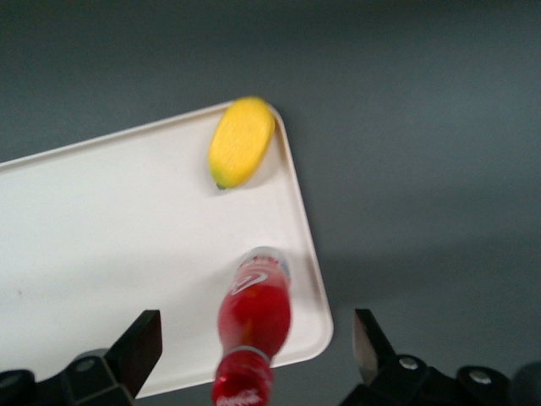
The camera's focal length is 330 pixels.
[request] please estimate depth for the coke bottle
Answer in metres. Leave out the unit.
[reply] 0.171
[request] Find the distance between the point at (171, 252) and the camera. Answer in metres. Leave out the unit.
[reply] 0.325
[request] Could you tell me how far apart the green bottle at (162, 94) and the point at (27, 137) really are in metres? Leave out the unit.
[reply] Not in view
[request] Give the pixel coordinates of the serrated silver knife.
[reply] Not found
